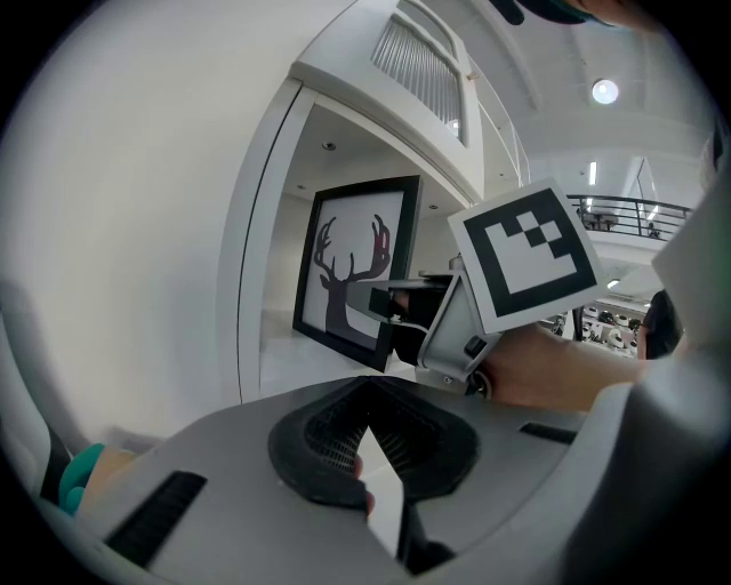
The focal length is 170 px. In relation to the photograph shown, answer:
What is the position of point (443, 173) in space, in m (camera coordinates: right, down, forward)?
(0.101, -0.157, 0.190)

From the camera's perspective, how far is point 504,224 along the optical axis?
6.5 centimetres

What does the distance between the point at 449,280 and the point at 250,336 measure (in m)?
0.134

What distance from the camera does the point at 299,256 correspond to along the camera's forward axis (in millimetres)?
335

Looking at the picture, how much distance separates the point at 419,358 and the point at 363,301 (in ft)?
0.235

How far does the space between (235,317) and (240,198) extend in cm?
7.8

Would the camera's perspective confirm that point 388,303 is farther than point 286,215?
No

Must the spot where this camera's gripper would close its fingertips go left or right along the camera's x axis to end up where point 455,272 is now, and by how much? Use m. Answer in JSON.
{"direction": "right", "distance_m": 0.036}

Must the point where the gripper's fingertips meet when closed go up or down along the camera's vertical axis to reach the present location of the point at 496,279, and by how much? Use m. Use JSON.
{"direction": "up", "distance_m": 0.059}

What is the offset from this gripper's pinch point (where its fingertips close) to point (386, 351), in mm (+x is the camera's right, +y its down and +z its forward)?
(11, 2, 44)

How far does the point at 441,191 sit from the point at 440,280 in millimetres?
185

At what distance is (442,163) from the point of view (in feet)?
0.577

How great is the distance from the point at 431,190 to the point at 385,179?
83 mm

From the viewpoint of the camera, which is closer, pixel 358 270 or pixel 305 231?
pixel 358 270

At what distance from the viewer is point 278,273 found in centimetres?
31.7

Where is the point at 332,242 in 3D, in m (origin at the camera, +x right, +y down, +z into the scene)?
(-0.042, -0.062, 0.209)

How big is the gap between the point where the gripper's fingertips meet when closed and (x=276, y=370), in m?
0.095

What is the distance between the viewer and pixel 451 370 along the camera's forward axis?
7.9cm

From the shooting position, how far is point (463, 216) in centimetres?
7.8

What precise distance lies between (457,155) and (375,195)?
13.2 centimetres

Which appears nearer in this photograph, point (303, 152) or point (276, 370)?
point (276, 370)

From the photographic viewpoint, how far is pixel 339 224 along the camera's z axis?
20.5 centimetres

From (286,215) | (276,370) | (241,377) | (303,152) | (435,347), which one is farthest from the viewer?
(286,215)

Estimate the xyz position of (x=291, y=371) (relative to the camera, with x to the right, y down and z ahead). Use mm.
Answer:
(-69, 74, 144)

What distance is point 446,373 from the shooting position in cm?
8.3

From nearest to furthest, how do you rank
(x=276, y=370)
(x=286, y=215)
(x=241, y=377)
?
(x=241, y=377)
(x=276, y=370)
(x=286, y=215)

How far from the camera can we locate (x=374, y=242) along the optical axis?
176mm
